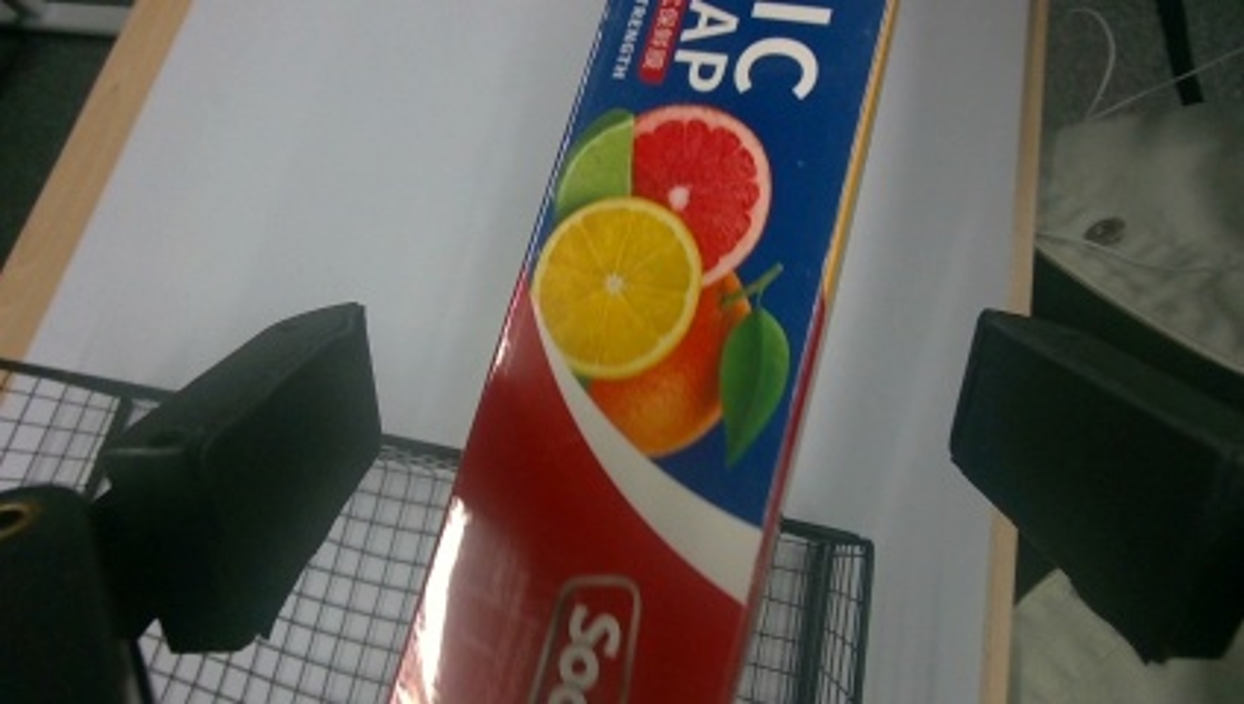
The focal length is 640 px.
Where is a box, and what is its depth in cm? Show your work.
Position in the image: (602, 558)
Edges: (507, 315), (802, 393)
Apparent size = √((802 − 507)² + (393 − 315)²) = 305 px
Real size ≈ 4.7 cm
Distance = focal length × real size ÷ apparent size = 640 × 4.7 ÷ 305 = 9.9 cm
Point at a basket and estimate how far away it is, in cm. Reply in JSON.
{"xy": [327, 661], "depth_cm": 28.2}
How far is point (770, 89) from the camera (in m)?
0.10
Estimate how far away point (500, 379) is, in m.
0.10
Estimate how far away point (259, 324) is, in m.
0.34
